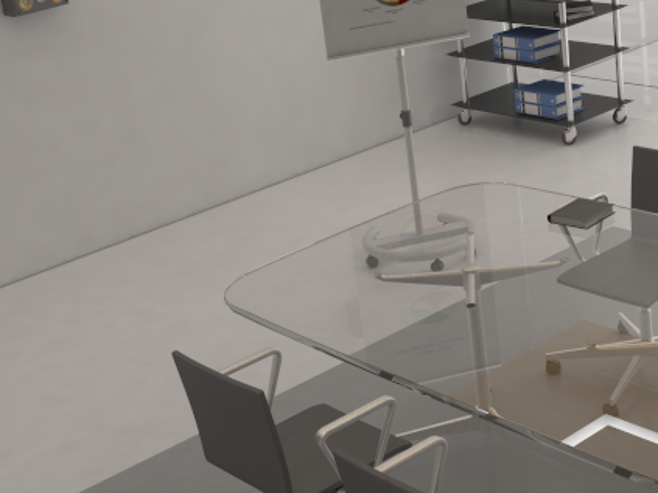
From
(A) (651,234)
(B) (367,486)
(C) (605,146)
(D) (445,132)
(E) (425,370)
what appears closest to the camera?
(B) (367,486)

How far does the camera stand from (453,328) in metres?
4.07

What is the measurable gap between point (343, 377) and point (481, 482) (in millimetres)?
1010

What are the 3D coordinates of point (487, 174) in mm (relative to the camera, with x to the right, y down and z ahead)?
(875, -395, 7568)

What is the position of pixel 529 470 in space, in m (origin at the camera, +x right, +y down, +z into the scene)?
(0.67, 0.75, 4.66)

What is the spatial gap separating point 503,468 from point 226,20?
358 cm

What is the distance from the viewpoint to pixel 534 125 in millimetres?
8320

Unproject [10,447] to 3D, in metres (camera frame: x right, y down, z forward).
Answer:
(-1.21, 0.76, 5.32)

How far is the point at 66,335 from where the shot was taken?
246 inches

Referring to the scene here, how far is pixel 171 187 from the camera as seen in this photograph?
7.45 m

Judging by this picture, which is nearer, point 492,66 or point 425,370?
point 425,370

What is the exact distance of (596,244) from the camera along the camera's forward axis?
14.9 feet

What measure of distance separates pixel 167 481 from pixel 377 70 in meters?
3.88

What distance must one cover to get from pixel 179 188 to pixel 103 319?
1307 millimetres

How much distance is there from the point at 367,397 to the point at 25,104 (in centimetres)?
256

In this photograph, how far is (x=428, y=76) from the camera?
849cm

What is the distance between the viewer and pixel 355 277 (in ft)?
14.9

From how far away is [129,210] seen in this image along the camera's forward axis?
288 inches

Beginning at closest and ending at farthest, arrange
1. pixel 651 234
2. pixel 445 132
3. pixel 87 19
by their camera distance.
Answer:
pixel 651 234
pixel 87 19
pixel 445 132

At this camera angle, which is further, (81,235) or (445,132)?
(445,132)

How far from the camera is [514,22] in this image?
309 inches

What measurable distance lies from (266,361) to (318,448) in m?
1.96

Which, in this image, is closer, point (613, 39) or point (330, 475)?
point (330, 475)
